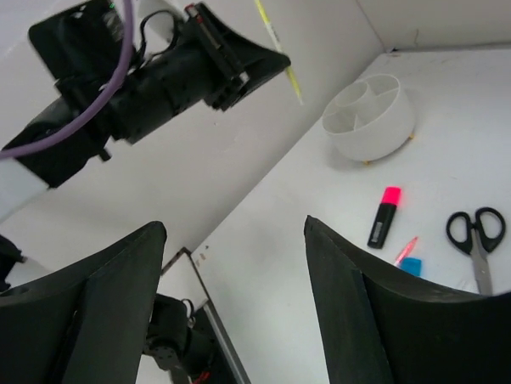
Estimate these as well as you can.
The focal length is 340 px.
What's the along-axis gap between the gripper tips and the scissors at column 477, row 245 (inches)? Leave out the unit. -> 4.6
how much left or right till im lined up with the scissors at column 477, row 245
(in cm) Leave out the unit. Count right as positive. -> 28.5
